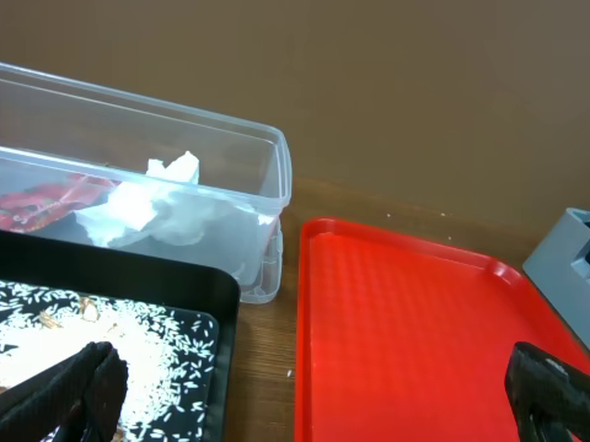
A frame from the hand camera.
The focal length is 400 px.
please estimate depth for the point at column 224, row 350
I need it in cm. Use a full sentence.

From where the picture was taken, the point at column 224, row 350 is about 30 centimetres away.

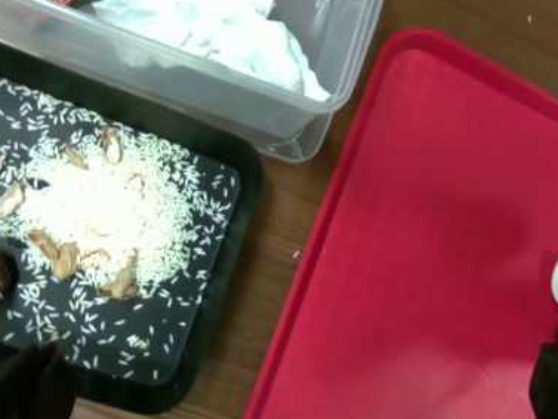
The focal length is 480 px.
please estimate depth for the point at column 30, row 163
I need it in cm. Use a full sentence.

From where the picture was taken, the point at column 30, row 163 is about 34 centimetres away.

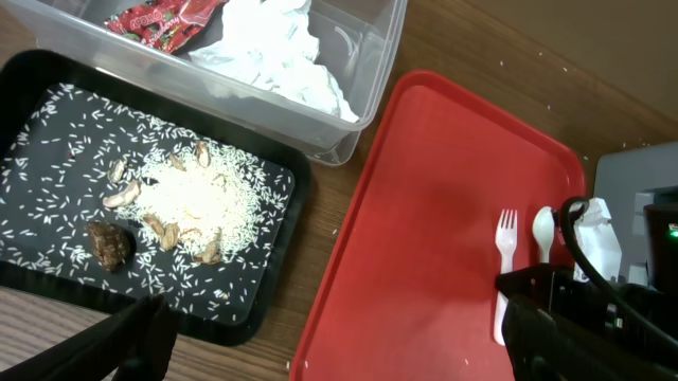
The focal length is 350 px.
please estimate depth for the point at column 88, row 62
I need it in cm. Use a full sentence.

From where the picture was taken, the point at column 88, row 62 is about 30 centimetres away.

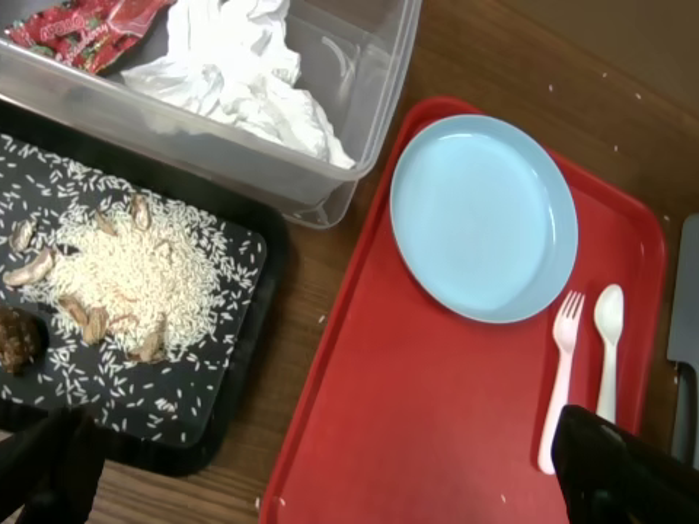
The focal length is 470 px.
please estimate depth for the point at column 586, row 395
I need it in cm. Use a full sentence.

From where the picture was taken, the point at column 586, row 395 is about 43 centimetres away.

